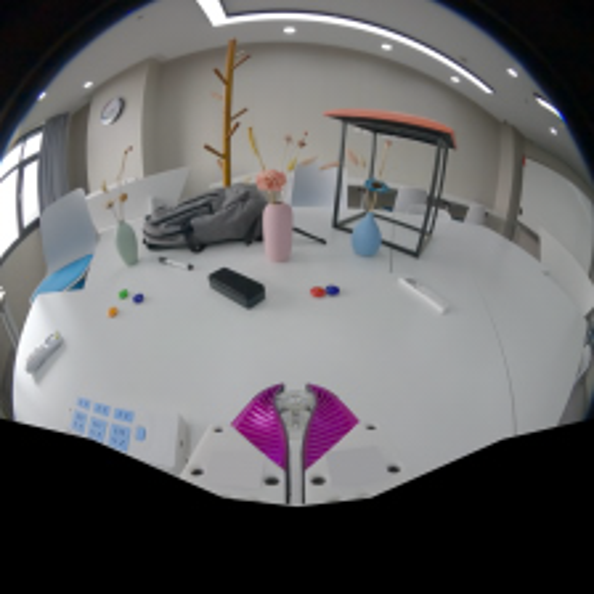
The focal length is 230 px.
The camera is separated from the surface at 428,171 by 8ft.
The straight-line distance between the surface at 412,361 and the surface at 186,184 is 10ft.
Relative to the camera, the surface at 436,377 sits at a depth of 1ft.
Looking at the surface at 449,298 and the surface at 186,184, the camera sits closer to the surface at 449,298.
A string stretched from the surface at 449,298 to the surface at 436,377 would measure 1ft.
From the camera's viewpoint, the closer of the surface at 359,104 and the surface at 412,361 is the surface at 412,361.
